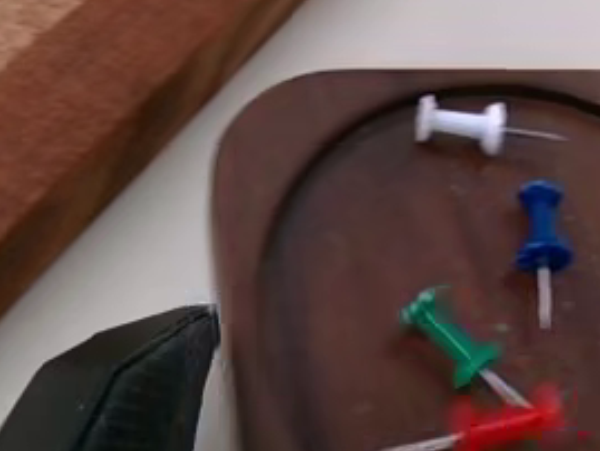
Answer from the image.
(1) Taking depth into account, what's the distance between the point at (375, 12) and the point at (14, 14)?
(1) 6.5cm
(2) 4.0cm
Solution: (1)
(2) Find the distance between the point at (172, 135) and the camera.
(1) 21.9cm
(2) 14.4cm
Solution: (2)
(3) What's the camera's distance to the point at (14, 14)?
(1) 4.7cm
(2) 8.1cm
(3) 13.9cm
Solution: (3)
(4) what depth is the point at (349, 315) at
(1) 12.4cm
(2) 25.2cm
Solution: (1)
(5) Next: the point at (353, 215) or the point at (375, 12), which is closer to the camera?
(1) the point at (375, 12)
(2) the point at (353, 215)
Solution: (2)
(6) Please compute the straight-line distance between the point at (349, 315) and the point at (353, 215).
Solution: 1.7cm
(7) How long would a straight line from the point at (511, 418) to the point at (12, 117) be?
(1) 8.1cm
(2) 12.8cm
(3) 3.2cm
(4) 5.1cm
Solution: (1)
